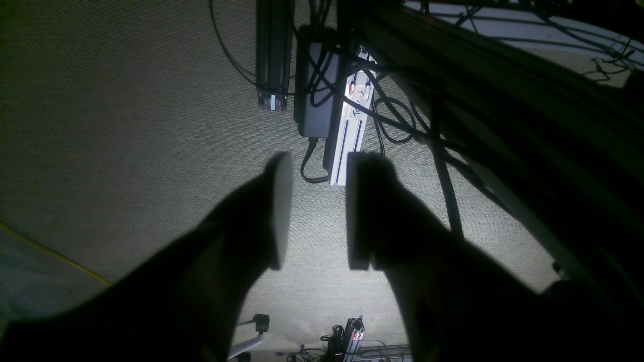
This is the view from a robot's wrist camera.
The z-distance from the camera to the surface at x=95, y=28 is 56 cm.
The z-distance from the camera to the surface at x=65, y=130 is 68 cm.
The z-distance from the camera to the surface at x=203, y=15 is 56 cm.
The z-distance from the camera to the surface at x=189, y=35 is 58 cm.
